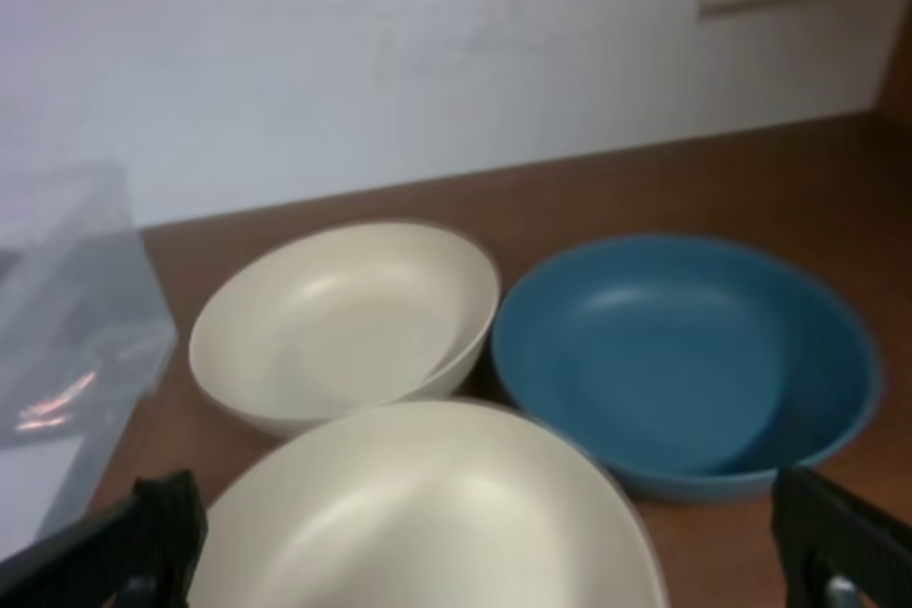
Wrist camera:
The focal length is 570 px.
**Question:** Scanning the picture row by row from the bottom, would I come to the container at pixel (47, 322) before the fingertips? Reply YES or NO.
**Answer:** NO.

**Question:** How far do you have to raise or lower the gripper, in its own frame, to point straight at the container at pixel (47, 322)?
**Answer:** Move the gripper 71 millimetres down.

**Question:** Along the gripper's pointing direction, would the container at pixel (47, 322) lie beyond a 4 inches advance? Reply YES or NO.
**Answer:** YES

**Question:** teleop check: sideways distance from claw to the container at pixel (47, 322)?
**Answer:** About 235 millimetres to the left.

